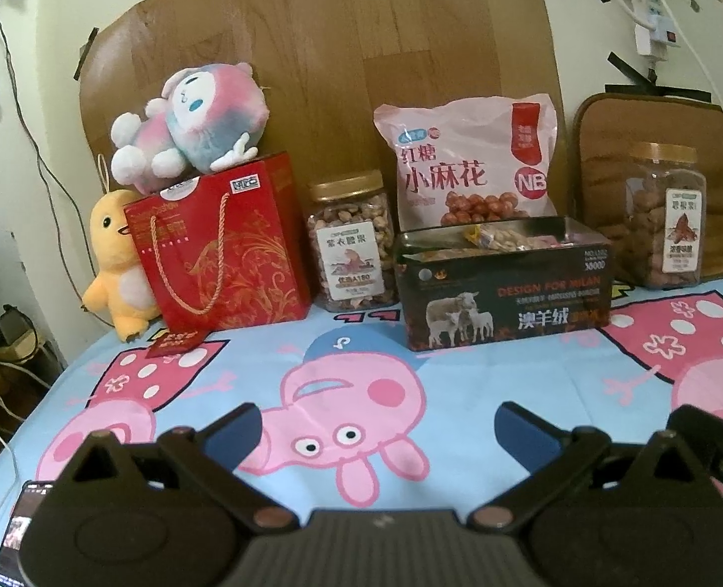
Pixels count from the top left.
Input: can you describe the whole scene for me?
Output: a surface covered in a light blue cloth with pink cartoon pigs has a row of things along the back, including plush toys, a red gift bag, clear jars with gold lids, a pink snack bag and an open dark box. behind them are wooden-looking panels against a pale wall, with some cables at the sides. dark gripper parts show along the bottom, and part of a phone is at the lower left.
Input: how far away is the spot at [441, 322] from the camera in this shot
Output: 32.1 cm
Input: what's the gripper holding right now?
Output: nothing, it's empty
Input: When you look at this photo, can you tell me which of the two, the spot at [153, 46] or the spot at [504, 286], is positioned farther away from the camera that took it?
Output: The spot at [153, 46]
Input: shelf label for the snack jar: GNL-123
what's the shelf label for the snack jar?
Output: the shelf label for the snack jar is GNL-123.
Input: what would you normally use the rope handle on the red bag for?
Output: it's for carrying the bag by hand.
Input: How far into the scene is the spot at [235, 267], counting from the camera?
Output: 42.4 cm
